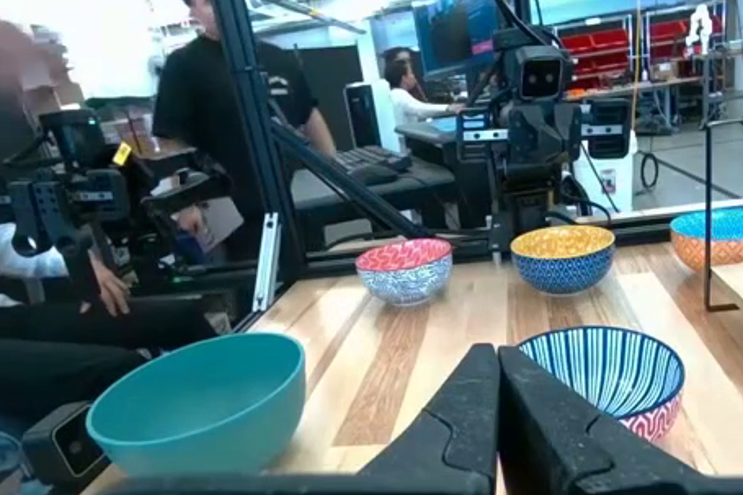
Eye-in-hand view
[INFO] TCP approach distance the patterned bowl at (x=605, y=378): 0.25 m.
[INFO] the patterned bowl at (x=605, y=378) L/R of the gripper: Right.
